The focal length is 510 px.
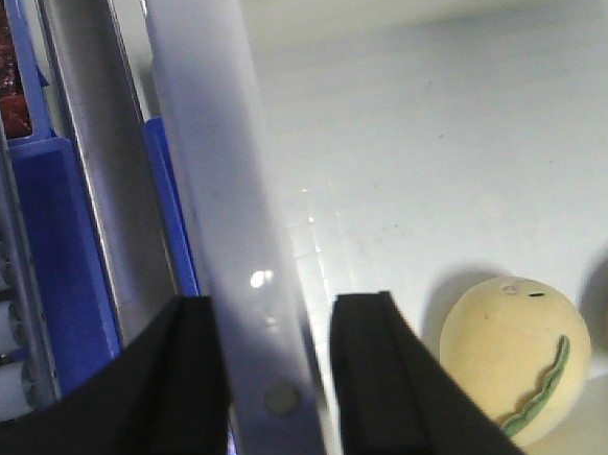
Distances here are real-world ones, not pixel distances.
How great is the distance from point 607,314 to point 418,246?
0.418ft

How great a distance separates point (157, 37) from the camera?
87mm

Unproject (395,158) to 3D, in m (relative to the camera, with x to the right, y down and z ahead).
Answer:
(0.057, -0.044, 0.322)

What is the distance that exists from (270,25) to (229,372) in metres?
0.205

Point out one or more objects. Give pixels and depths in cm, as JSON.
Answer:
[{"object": "cream toy", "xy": [512, 360], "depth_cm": 25.1}]

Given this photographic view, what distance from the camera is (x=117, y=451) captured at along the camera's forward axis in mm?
66

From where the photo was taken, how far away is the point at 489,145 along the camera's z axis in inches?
13.23

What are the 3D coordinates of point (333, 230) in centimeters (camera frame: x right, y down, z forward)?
(1.8, 0.2, 30.7)

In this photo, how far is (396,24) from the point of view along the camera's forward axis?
309 mm

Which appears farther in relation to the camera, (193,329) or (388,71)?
(388,71)

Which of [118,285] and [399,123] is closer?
[118,285]

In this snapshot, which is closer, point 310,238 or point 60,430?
point 60,430

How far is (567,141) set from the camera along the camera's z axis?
1.147 feet

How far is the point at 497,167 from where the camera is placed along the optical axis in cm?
33.7

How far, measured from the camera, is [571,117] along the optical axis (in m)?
0.350

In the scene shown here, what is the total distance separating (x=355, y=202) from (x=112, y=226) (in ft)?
0.461

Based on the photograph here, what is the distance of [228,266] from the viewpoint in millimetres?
86

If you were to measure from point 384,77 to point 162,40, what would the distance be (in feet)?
0.822
